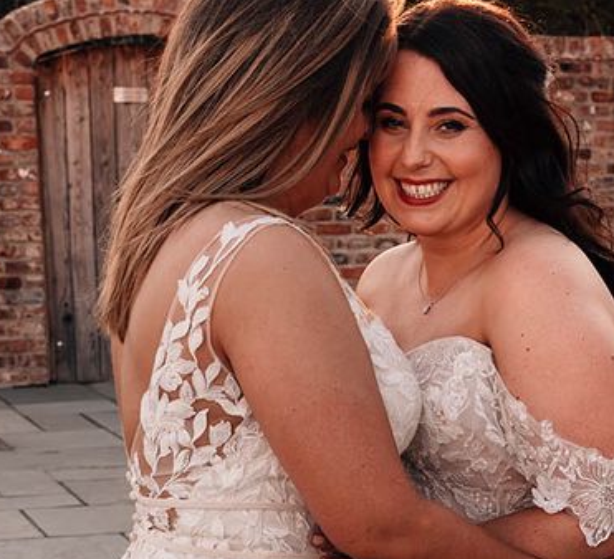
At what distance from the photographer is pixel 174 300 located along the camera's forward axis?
6.12 ft

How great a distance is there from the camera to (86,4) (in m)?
10.3

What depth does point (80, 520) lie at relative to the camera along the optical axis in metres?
6.61

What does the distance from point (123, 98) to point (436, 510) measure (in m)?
8.99

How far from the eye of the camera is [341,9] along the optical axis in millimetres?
1942

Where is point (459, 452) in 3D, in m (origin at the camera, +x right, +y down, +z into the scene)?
(0.20, 0.23, 2.11)

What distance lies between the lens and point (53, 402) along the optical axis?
9.86 meters

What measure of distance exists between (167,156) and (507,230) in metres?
0.54

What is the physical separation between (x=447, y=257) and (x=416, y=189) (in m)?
0.14

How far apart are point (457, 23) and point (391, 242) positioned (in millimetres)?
8509

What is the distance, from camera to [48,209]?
415 inches

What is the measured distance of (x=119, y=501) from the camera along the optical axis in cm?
694

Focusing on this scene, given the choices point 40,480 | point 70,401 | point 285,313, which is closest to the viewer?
point 285,313

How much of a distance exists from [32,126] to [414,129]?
8408 mm

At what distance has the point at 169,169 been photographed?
6.35 feet

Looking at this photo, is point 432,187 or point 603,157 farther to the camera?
point 603,157

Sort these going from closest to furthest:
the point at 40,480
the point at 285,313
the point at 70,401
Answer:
the point at 285,313 → the point at 40,480 → the point at 70,401

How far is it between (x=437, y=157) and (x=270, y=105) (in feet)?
1.25

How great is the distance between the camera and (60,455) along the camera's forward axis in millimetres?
8049

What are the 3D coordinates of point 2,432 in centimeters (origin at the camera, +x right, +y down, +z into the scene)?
(-165, 83, 873)

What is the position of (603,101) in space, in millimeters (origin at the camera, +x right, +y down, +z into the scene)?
(2057, -1236, 11083)

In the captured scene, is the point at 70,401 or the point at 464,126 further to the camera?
the point at 70,401

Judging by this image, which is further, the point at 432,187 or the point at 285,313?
the point at 432,187
